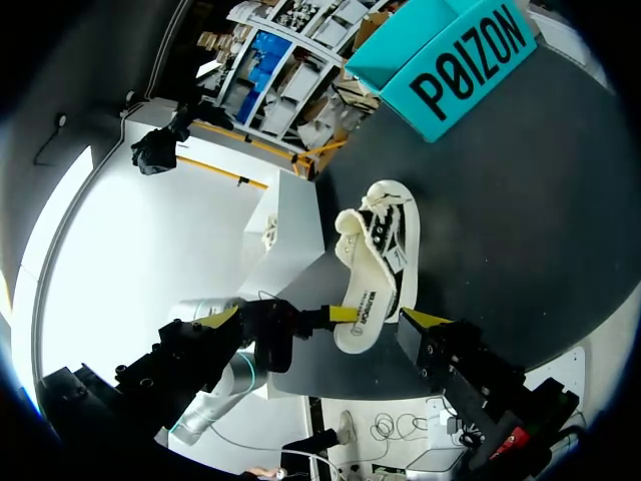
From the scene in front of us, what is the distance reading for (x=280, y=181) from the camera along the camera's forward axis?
0.622 m

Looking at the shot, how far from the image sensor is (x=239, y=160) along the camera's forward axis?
210.3 centimetres

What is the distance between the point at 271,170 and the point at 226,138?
26.55 inches

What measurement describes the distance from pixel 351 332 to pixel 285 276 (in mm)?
416

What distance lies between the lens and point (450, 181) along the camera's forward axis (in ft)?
0.980

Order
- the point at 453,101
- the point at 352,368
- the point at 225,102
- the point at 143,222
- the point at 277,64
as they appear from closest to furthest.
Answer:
the point at 453,101, the point at 352,368, the point at 143,222, the point at 277,64, the point at 225,102

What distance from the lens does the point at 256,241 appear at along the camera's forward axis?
0.874 meters

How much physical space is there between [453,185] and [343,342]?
29.5cm

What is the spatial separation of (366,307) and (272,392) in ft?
3.913

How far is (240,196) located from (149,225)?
931mm

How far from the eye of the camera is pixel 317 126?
2.336m

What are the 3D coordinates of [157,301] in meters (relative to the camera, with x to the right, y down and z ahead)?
(-1.228, 0.471, 1.175)

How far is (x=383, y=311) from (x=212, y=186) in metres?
1.997

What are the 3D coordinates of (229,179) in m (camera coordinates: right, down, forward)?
(-0.927, -0.584, 1.930)

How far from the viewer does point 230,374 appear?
28.8 centimetres

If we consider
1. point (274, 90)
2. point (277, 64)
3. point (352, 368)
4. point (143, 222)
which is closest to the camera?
point (352, 368)

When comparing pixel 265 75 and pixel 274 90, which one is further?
pixel 274 90

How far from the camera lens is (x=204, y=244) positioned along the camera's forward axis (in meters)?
1.575

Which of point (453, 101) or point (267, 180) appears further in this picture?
point (267, 180)

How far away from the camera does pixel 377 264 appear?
0.303m

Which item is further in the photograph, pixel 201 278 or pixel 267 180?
pixel 267 180

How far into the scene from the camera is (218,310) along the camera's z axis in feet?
1.027

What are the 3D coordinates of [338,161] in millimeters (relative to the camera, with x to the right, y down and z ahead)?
(50, -241, 639)
